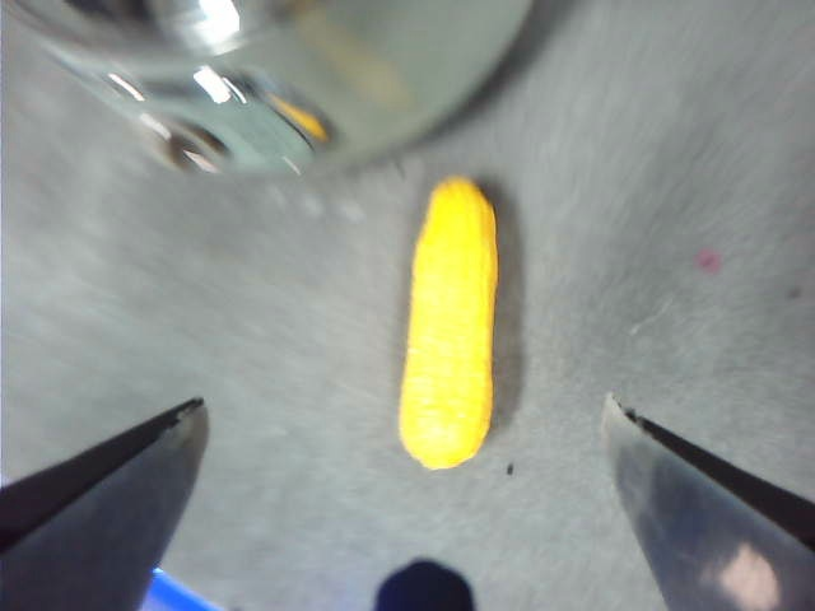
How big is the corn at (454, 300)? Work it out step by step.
Physical size: about 14.0 cm
Endpoints: (440, 468), (466, 178)
Apparent size = sqrt((466 - 440)^2 + (468 - 178)^2) = 291 px
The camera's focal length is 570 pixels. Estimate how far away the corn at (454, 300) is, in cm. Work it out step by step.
Distance = focal length * physical size / apparent size = 570 * 14.0 / 291 = 27.4 cm
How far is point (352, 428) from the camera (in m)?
0.303
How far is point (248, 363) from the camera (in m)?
0.324
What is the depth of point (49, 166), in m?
0.386
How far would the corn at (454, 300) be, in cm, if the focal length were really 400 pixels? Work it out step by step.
Distance = focal length * physical size / apparent size = 400 * 14.0 / 291 = 19.2 cm
